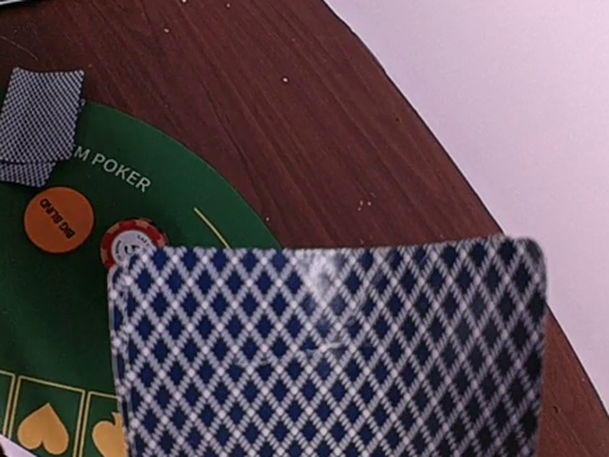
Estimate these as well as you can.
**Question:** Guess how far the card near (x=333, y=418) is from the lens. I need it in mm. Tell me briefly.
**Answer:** Roughly 58 millimetres from the viewpoint.

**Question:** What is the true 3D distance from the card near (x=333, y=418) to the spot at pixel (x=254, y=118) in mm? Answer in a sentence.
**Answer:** It's about 370 millimetres.

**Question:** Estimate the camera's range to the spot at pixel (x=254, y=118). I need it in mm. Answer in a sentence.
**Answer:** That's 404 millimetres.

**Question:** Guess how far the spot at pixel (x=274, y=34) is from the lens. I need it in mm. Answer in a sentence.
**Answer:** It's roughly 466 millimetres from the lens.

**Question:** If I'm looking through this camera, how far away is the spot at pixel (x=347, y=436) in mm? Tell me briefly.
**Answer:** Maybe 57 millimetres.

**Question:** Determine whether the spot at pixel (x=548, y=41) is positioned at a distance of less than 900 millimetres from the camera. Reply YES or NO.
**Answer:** YES

